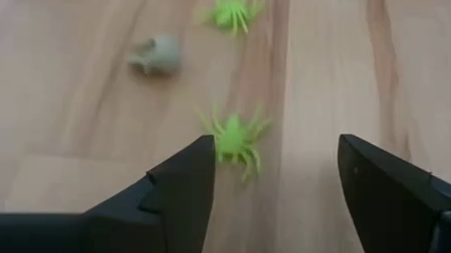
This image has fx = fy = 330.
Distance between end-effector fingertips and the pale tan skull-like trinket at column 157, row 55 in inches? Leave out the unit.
2.3
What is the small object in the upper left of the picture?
A small greyish skull-like trinket
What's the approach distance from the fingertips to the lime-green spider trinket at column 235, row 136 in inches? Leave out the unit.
0.5
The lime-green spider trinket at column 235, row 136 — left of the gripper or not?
yes
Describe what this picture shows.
Two lime-green toy spiders and a small greyish skull-like trinket lie on a wooden surface, with black gripper fingers at the bottom of the view.
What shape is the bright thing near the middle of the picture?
It has a rounded body with thin legs spreading out from it.
